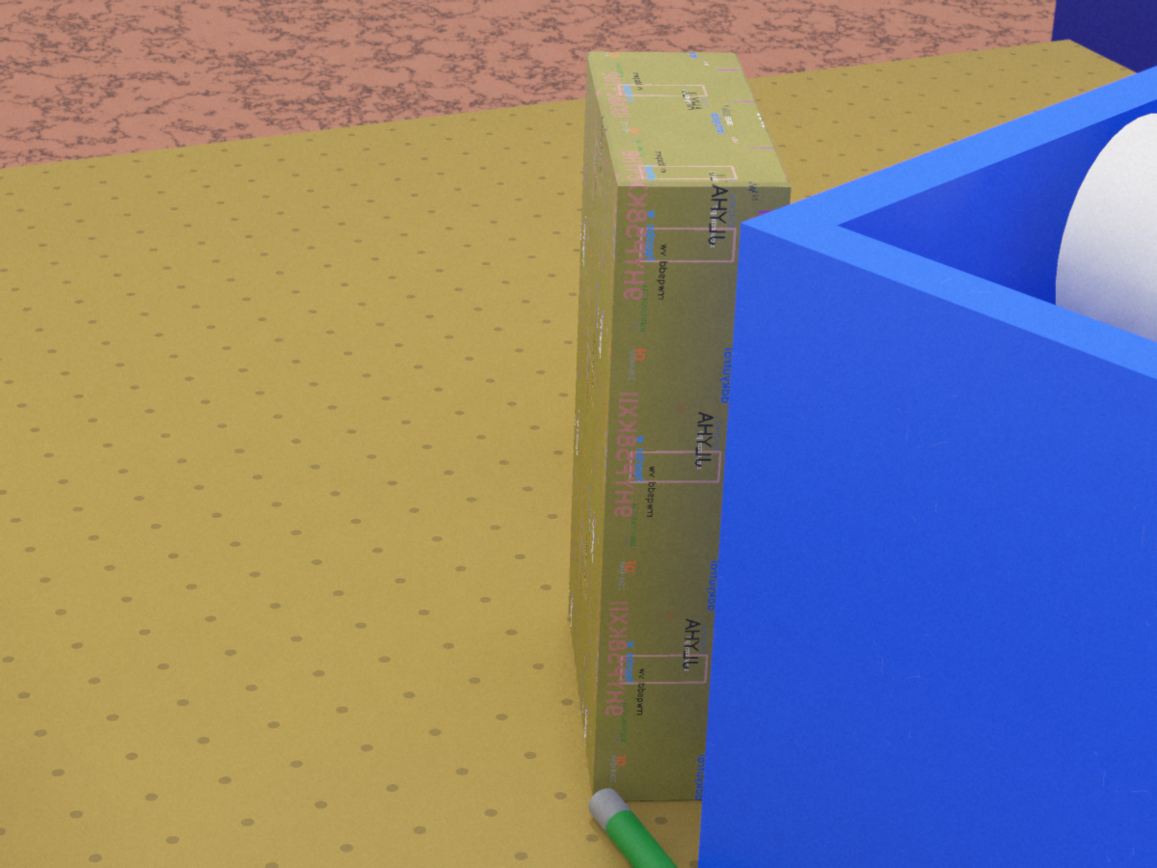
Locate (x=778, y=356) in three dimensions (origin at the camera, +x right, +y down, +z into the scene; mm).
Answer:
(41, -16, 481)

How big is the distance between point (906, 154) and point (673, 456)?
0.499 m

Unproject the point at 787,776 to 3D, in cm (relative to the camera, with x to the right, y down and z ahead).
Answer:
(4.6, 7.6, 51.8)

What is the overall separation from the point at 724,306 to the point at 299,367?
306 millimetres

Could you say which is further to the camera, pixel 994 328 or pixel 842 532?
pixel 842 532

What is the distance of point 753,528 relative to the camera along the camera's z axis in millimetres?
502

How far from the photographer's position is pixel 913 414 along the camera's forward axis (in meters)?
0.460

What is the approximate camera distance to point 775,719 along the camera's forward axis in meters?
0.515

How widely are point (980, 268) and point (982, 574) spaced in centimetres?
9.1

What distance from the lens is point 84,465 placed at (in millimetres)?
737

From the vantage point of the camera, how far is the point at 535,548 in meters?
0.700

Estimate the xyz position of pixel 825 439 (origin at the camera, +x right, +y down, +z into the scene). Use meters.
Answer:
(0.050, 0.001, 0.478)

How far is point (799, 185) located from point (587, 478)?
15.92 inches

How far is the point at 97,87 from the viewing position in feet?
12.261

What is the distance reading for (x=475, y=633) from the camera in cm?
65.6

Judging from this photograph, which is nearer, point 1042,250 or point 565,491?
point 1042,250

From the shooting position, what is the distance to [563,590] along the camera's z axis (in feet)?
2.226

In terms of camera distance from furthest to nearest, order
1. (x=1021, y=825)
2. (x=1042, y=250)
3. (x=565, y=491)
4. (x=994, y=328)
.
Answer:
(x=565, y=491)
(x=1042, y=250)
(x=1021, y=825)
(x=994, y=328)

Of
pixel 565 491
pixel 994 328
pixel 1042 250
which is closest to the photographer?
pixel 994 328

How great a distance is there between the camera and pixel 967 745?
477mm

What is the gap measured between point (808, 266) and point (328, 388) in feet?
1.148

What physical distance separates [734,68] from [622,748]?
0.171m

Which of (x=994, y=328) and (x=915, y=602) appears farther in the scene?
(x=915, y=602)
